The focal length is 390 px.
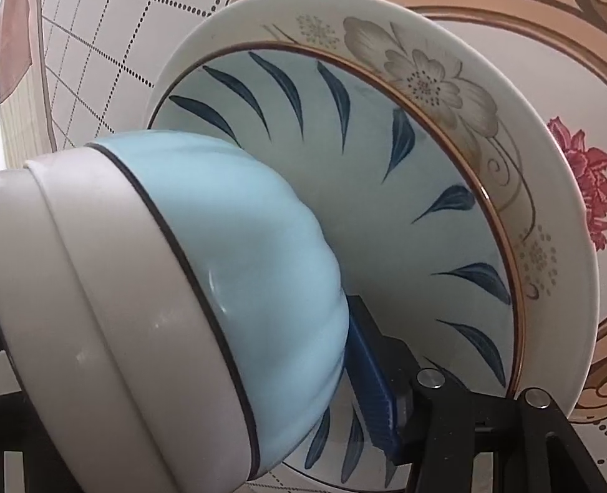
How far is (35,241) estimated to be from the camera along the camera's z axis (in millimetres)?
58

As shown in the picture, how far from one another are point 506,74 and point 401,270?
0.244 ft

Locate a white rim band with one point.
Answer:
(140, 288)

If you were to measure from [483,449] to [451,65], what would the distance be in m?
0.090

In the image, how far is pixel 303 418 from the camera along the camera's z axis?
8.6cm

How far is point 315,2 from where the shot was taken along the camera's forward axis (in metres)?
0.087

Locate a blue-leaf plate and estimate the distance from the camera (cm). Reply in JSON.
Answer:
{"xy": [436, 228], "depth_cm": 10.7}

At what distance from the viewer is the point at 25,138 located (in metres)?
0.476

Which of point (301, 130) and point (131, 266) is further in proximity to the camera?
point (301, 130)

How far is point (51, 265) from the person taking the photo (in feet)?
0.187

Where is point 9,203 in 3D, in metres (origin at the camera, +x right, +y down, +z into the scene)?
(-0.059, -0.007, 0.061)

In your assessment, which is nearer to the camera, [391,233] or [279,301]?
[279,301]

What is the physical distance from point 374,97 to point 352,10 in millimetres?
23

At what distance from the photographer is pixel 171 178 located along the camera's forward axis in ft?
0.251

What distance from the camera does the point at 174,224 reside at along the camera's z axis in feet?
0.231

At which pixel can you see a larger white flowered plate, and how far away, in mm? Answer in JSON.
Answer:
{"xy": [424, 71], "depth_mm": 81}

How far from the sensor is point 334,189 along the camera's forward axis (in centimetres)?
13.1

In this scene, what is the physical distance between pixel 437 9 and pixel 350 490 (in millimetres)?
190

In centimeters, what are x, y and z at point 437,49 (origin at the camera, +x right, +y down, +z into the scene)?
(3.1, -4.2, 7.4)
